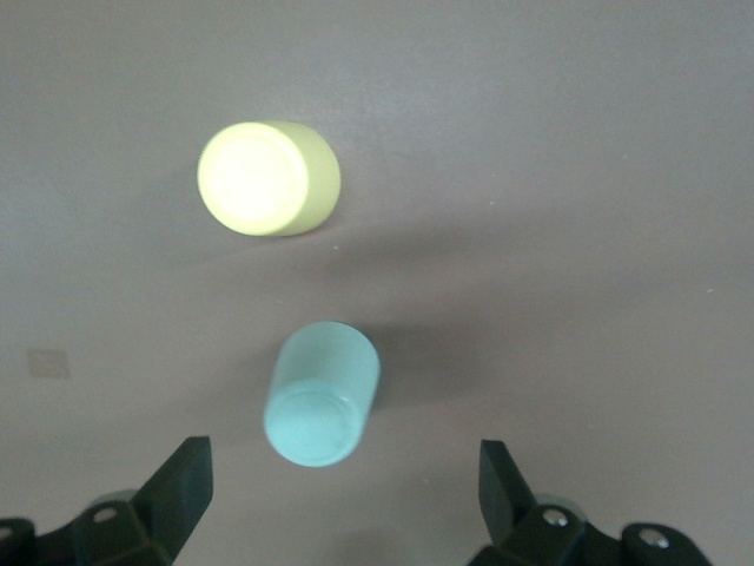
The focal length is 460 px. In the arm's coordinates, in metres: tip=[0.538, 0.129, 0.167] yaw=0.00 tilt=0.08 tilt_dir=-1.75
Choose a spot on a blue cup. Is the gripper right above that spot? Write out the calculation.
Blue cup: at (325, 376)
Where the gripper would land: (366, 320)
Gap right in the picture ≈ -0.021 m
Gap up in the picture ≈ -0.013 m
Picture right, in the arm's axes = (cos(yaw), sin(yaw)) = (cos(0.00), sin(0.00)) = (1.000, 0.000)
Picture up, in the arm's axes = (-sin(yaw), cos(yaw)) = (0.000, 1.000)
Move = gap right × picture right + gap up × picture up = -0.021 × (1.000, 0.000) + (-0.013) × (0.000, 1.000) = (-0.021, -0.013) m
Goal = tip + move = (0.538, 0.129) + (-0.021, -0.013) = (0.517, 0.116) m
Distance to move = √((-0.021)² + (-0.013)²) = 0.025 m
Lined up (within 0.02 m)? 0.025 ≥ 0.02, so no
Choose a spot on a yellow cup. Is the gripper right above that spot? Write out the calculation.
Yellow cup: at (268, 176)
Where the gripper would land: (366, 320)
Gap right in the picture ≈ -0.044 m
Gap up in the picture ≈ 0.101 m
Picture right, in the arm's axes = (cos(yaw), sin(yaw)) = (cos(0.00), sin(0.00)) = (1.000, 0.000)
Picture up, in the arm's axes = (-sin(yaw), cos(yaw)) = (0.000, 1.000)
Move = gap right × picture right + gap up × picture up = -0.044 × (1.000, 0.000) + 0.101 × (0.000, 1.000) = (-0.044, 0.101) m
Goal = tip + move = (0.538, 0.129) + (-0.044, 0.101) = (0.494, 0.230) m
Distance to move = √((-0.044)² + 0.101²) = 0.110 m
Lined up (within 0.02 m)? 0.110 ≥ 0.02, so no
